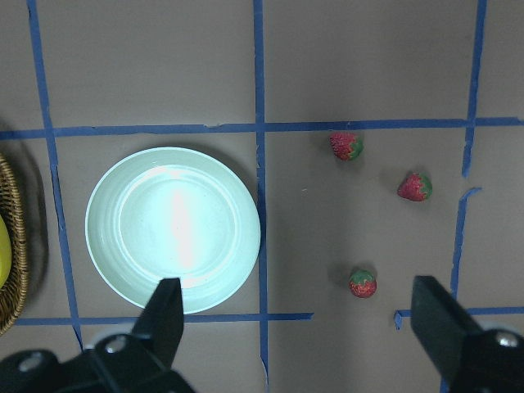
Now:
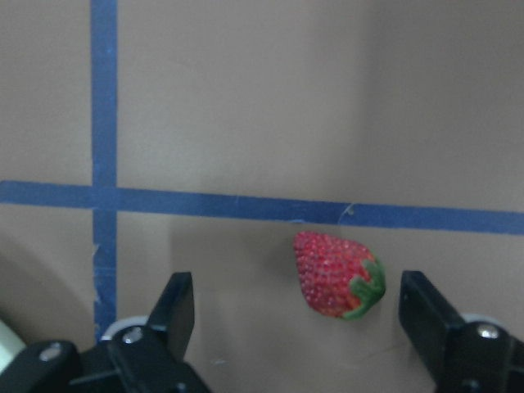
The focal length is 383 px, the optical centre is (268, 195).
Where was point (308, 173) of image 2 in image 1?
[334, 110]
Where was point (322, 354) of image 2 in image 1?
[346, 183]
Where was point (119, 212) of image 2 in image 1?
[265, 132]
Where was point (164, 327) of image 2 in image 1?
on the gripper
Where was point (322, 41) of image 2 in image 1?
[334, 61]
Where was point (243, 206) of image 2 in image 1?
[311, 125]
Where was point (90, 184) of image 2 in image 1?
[254, 122]
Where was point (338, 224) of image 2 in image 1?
[347, 128]
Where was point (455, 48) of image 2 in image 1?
[382, 59]
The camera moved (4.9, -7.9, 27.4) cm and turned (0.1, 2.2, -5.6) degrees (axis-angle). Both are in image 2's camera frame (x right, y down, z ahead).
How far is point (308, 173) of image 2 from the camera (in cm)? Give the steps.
In image 1: (334, 110)
Lens distortion: small
Corrected for the turn = (334, 110) rotated by (-0.1, -2.2, 5.6) degrees = (327, 117)
Disparity in y = 117 - 173 = -56 px
Pixels from centre = 117 - 195 = -78 px
Depth = (focal length * move down - pixels from centre * move ahead) / disparity = (383 * (-7.9) - (-78) * 27.4) / (-56) = (-3025.7 - (-2137.2)) / (-56) = -888.5 / (-56) = 15.9 cm
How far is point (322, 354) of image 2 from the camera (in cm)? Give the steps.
In image 1: (346, 183)
Lens distortion: small
Corrected for the turn = (346, 183) rotated by (-0.1, -2.2, 5.6) degrees = (332, 191)
Disparity in y = 191 - 354 = -163 px
Pixels from centre = 191 - 195 = -4 px
Depth = (focal length * move down - pixels from centre * move ahead) / disparity = (383 * (-7.9) - (-4) * 27.4) / (-163) = (-3025.7 - (-109.6)) / (-163) = -2916.1 / (-163) = 17.9 cm
